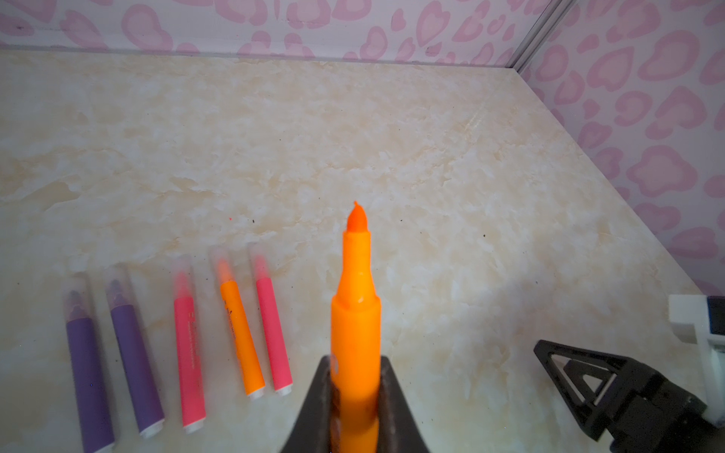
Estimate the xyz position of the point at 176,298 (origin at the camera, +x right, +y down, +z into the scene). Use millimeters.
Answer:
(-159, 61, 228)

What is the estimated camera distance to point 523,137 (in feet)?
1.647

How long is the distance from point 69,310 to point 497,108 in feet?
2.265

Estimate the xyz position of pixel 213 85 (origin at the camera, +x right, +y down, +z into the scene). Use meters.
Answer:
(-0.204, -0.193, 0.371)

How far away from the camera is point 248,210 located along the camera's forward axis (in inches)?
11.55

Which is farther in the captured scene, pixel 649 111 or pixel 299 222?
pixel 649 111

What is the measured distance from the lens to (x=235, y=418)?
20.8 cm

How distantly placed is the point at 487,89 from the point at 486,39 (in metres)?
0.129

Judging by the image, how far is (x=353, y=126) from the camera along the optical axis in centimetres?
40.0

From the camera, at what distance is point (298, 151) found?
35.1cm

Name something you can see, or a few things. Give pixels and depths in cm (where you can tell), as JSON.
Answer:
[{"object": "clear pen cap", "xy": [182, 275]}, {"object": "orange pen", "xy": [355, 313], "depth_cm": 6.9}]

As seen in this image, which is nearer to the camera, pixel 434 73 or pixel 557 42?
pixel 434 73

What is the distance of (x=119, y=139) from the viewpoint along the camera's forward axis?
297 millimetres

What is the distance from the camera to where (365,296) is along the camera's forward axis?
7.0cm

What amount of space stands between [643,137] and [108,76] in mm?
903

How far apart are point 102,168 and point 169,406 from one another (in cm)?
24.3

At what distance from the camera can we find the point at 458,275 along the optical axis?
0.321 m

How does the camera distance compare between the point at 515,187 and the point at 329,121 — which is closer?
the point at 329,121
